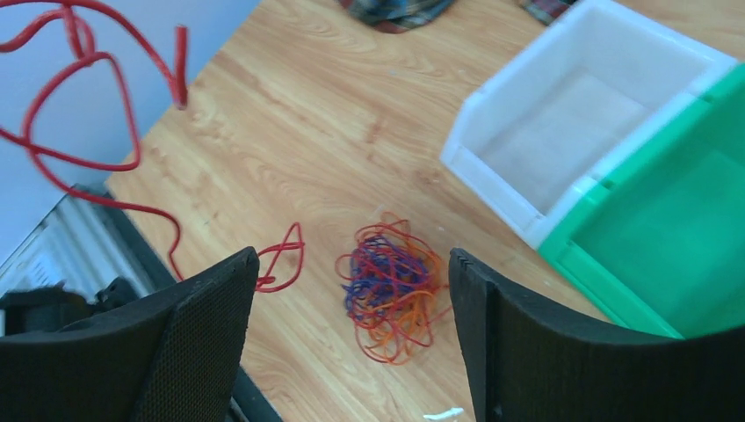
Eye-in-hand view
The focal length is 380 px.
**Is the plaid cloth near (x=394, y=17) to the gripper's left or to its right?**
right

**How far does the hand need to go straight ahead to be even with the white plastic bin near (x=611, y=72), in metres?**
0.237 m

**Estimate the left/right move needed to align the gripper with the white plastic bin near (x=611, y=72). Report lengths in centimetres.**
22.8 cm right

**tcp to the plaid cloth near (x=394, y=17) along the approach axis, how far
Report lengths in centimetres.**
39.2 cm

